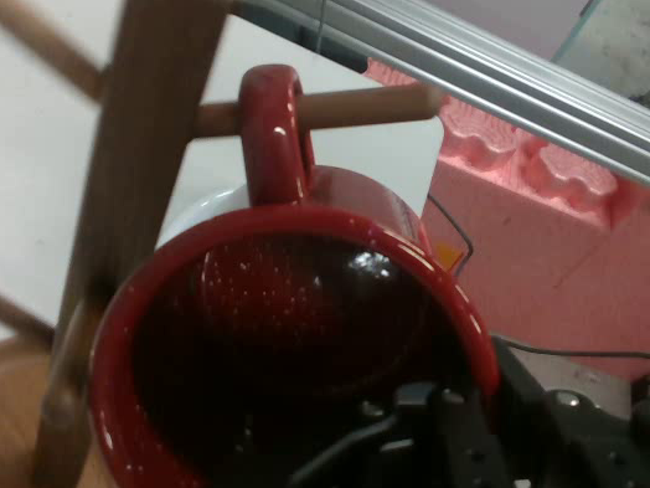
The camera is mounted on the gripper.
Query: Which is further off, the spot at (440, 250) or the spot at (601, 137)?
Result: The spot at (440, 250), I'd say.
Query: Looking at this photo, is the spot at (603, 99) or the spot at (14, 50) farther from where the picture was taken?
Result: My answer is the spot at (603, 99).
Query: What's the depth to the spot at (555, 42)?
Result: Depth: 976 millimetres.
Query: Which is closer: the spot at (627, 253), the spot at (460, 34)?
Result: The closer one is the spot at (460, 34).
